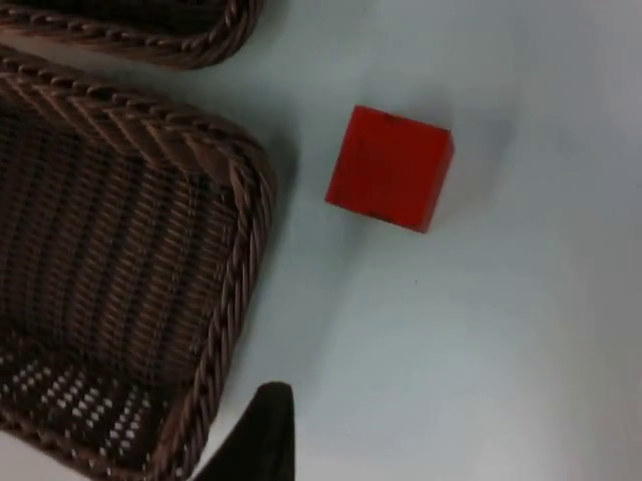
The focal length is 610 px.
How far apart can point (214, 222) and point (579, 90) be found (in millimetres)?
209

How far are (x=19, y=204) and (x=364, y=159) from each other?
23.0cm

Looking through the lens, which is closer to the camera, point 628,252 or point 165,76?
point 628,252

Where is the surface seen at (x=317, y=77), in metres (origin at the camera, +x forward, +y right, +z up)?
(0.355, -0.001, 0.105)

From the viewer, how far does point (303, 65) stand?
358 mm

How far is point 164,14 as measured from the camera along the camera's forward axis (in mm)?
364

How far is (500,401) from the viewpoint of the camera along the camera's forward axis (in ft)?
1.062

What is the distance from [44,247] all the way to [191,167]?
4.51 inches

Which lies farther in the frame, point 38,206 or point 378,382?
point 38,206

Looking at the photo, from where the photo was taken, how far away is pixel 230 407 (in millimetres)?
363

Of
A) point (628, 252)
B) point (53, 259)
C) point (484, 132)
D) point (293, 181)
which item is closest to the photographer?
point (628, 252)

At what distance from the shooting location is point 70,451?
1.050 ft

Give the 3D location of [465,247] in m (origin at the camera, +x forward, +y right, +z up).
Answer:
(0.330, 0.079, 0.006)

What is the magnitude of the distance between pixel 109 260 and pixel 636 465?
30.8cm

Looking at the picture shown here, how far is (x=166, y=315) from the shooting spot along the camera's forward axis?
358 mm

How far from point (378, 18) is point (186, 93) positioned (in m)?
0.124

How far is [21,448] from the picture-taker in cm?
40.1

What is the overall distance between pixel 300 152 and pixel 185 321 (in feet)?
0.389

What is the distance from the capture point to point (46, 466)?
39.5 cm

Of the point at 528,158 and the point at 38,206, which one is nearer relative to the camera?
the point at 528,158

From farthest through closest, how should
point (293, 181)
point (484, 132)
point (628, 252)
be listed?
point (293, 181) > point (484, 132) > point (628, 252)

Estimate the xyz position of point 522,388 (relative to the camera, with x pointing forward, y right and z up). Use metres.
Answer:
(0.321, 0.105, -0.068)

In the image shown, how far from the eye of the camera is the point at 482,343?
32.7 centimetres
